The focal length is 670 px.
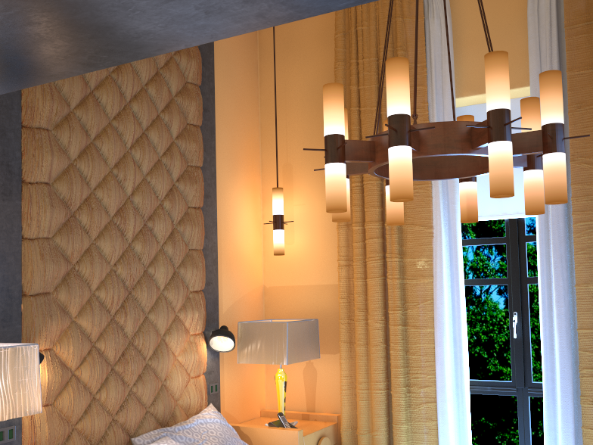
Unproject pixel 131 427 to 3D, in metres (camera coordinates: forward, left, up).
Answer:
(3.98, 0.99, -1.23)

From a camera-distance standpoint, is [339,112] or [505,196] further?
[339,112]

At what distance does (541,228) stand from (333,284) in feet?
5.32

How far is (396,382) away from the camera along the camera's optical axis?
4688mm

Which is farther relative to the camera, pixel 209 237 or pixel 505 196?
pixel 209 237

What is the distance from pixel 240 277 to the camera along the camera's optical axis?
5280mm

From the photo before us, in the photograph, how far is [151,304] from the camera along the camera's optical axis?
4230mm

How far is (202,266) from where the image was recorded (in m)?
4.69

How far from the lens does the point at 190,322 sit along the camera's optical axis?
456 cm

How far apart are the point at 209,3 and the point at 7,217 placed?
103 inches

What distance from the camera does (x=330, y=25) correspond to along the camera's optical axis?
5.45 metres

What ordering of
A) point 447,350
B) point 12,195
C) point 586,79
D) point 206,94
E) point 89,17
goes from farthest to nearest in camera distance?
1. point 206,94
2. point 447,350
3. point 586,79
4. point 12,195
5. point 89,17

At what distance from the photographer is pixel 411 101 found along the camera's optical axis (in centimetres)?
488

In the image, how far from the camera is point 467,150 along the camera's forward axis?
2641mm

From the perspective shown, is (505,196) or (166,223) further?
(166,223)

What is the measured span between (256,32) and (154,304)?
8.73 ft

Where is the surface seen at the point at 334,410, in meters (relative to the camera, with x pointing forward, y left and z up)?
(5.14, -0.30, -1.46)

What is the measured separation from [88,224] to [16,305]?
0.64 m

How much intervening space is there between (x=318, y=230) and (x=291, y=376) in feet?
3.92

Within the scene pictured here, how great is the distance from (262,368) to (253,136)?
6.27 feet

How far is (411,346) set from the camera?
4.74 m

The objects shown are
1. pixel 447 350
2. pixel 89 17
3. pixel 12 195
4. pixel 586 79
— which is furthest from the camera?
pixel 447 350

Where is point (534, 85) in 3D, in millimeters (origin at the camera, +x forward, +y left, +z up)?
(4520, -1594, 913)
